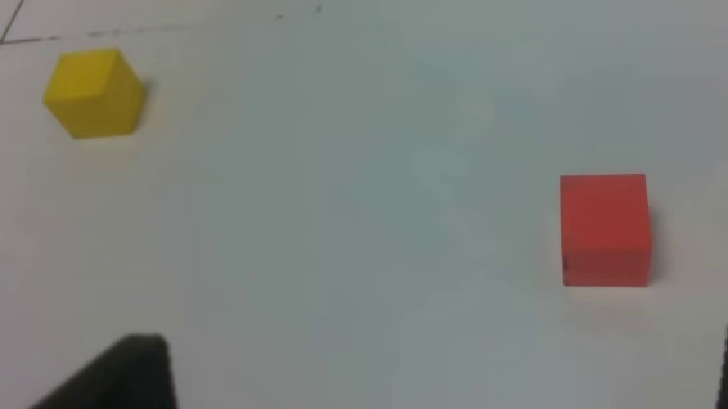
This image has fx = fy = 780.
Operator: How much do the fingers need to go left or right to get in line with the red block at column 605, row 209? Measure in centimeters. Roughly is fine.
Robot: Around 9 centimeters right.
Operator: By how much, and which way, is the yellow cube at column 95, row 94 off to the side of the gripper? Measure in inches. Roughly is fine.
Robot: Maybe 7 inches left.
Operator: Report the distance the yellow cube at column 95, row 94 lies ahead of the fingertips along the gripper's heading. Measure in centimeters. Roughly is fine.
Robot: Roughly 35 centimeters.
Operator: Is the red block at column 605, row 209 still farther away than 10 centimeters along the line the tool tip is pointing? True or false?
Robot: True.
